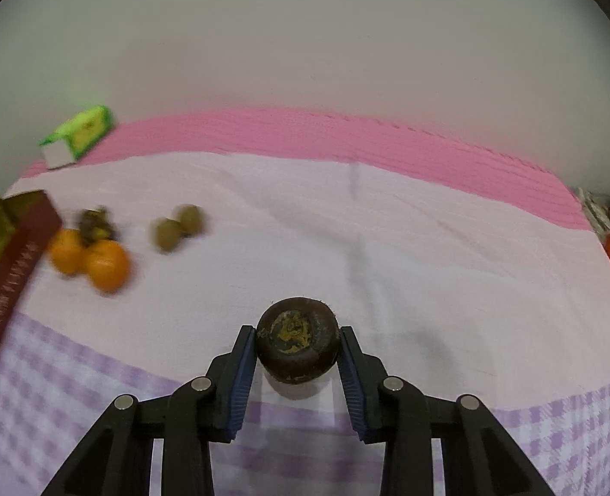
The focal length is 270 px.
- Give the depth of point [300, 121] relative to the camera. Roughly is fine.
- 36 cm.
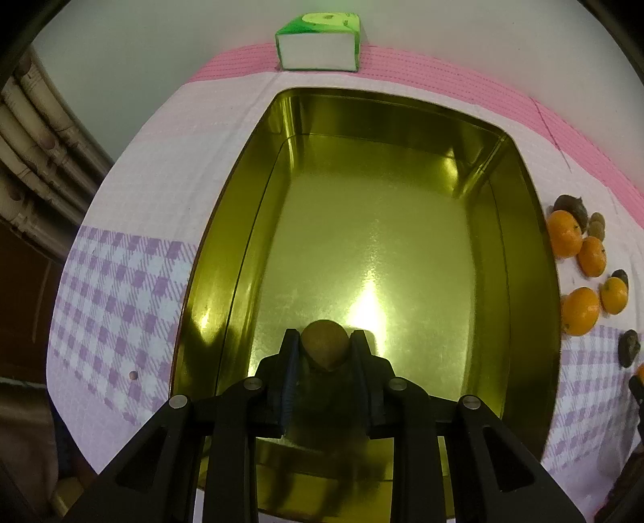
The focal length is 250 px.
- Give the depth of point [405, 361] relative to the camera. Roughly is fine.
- 12 cm.
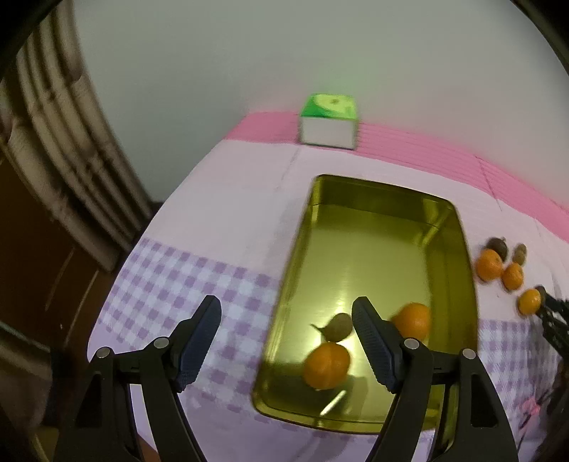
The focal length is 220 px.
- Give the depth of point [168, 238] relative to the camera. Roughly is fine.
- 25 cm.
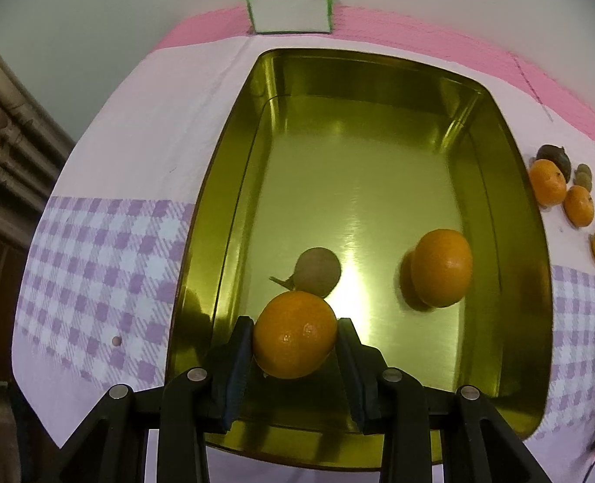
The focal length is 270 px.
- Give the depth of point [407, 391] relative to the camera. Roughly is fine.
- 7 cm.
